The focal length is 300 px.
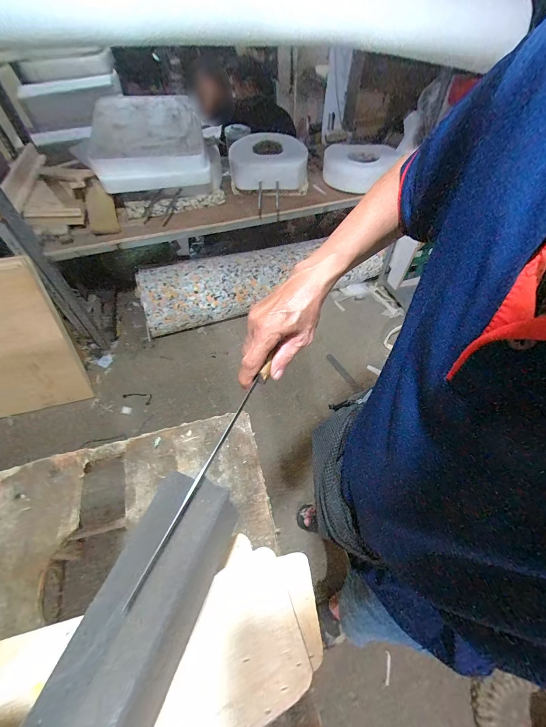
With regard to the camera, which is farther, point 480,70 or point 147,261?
point 147,261

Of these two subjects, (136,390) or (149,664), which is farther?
(136,390)

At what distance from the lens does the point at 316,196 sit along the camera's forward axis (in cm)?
154.7

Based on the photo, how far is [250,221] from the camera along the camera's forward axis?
4.639 feet

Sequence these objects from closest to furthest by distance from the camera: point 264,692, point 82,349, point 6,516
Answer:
point 264,692
point 6,516
point 82,349

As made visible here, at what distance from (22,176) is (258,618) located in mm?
1803

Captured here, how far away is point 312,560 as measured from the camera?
1108 millimetres

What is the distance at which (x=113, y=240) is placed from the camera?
1263 mm

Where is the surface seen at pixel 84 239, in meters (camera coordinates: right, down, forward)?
(-0.789, -0.519, 1.247)

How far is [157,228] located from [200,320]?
0.526 metres

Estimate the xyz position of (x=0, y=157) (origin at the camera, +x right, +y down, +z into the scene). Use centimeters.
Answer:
(-115.7, -87.5, 126.4)

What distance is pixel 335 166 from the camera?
156.9 cm

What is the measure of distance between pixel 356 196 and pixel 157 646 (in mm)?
1754

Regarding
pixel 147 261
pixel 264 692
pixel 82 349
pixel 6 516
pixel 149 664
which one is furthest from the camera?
pixel 147 261

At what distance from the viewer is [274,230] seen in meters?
2.207

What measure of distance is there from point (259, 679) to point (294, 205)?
5.385 ft

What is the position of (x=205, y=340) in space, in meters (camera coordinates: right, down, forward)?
(-0.397, -0.136, 1.763)

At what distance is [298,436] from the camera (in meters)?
1.418

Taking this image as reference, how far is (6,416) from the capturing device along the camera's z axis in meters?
1.463

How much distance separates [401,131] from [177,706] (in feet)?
7.655

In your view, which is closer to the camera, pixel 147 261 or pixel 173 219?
pixel 173 219

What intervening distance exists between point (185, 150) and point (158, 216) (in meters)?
0.298

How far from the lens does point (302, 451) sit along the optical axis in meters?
1.368
